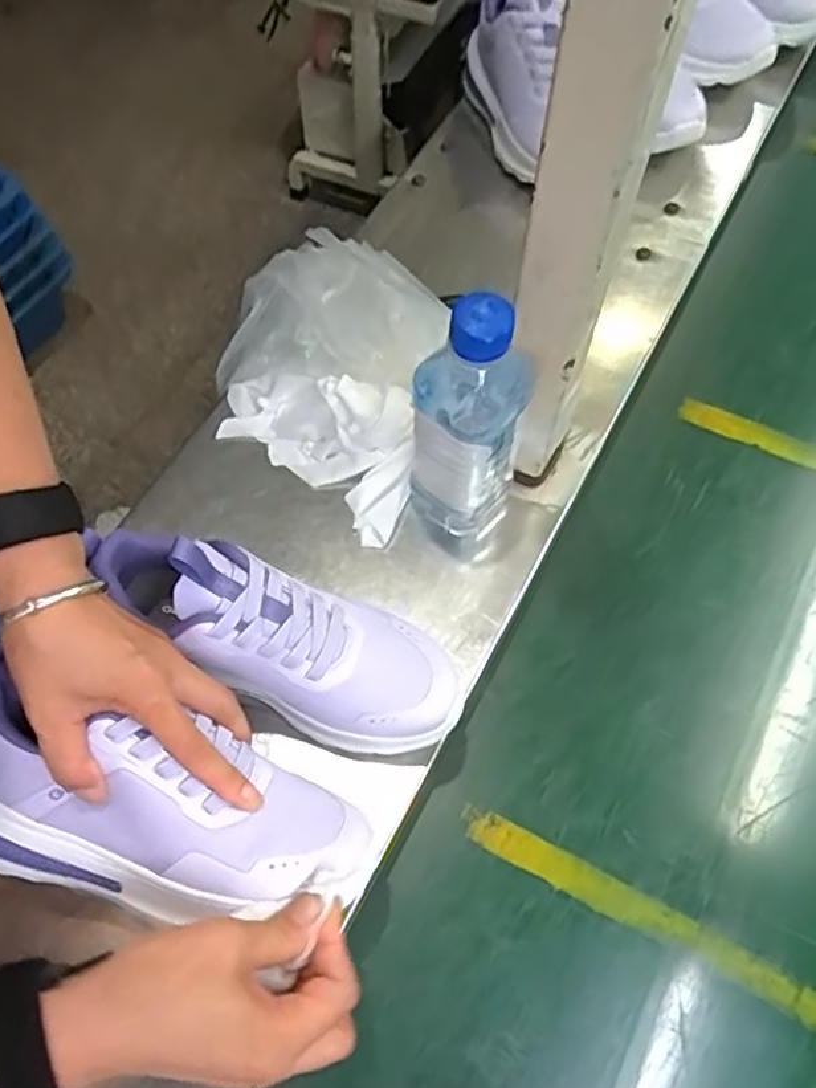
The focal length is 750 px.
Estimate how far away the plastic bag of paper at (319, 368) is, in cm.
53.6
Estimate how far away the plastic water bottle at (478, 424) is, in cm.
44.0
